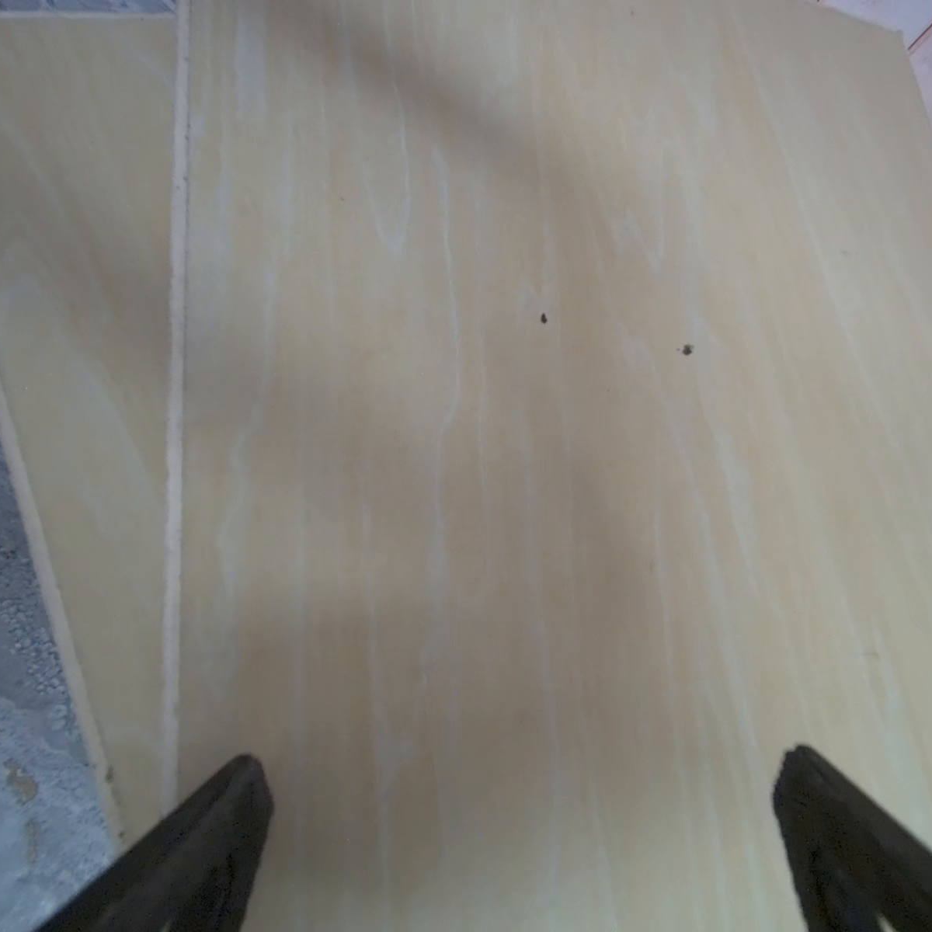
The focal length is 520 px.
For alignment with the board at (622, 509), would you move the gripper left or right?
Right
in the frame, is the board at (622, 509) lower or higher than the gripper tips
Higher
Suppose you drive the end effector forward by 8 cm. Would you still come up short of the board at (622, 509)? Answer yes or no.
No
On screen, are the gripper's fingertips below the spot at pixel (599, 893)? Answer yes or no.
No
